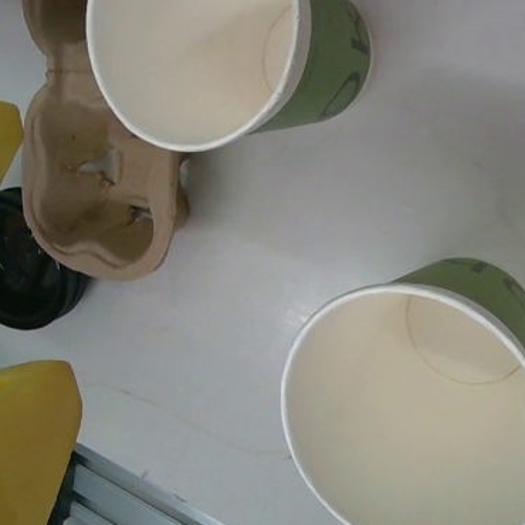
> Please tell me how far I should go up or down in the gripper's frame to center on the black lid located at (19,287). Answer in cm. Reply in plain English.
The gripper's vertical error to the black lid located at (19,287), expressed in its own frame, is 15 centimetres down.
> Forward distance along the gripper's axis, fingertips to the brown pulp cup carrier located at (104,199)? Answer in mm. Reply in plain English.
The approach-axis offset between the TCP and the brown pulp cup carrier located at (104,199) is 233 millimetres.
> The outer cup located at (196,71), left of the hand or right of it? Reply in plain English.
In this image, the outer cup located at (196,71) sits on the gripper's left.
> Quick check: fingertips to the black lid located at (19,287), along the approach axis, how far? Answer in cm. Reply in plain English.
The along-axis distance from the fingertips to the black lid located at (19,287) works out to 22 centimetres.
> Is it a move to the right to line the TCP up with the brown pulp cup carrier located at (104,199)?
Nope
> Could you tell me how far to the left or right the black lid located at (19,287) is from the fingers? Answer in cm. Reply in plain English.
Measured left/right from the fingertips, the black lid located at (19,287) sits 22 centimetres to the left.
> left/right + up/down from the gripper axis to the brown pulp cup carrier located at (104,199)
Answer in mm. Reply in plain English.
The alignment correction needed for the brown pulp cup carrier located at (104,199) in the gripper frame is 153 millimetres to the left and 86 millimetres down.
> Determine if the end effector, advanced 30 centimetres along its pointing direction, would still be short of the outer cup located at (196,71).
Nope
